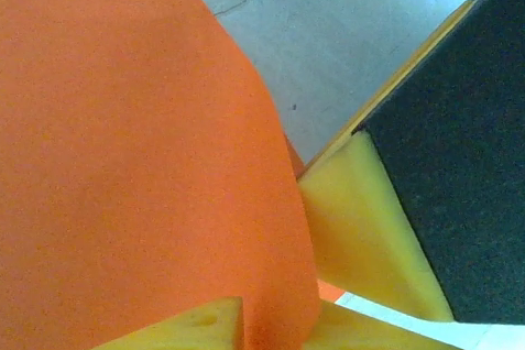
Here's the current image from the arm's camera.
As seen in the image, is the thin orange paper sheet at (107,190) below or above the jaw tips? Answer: above
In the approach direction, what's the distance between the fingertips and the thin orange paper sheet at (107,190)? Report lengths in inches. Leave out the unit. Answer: 1.1
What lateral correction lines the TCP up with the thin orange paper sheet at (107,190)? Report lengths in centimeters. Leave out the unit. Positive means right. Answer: -4.1
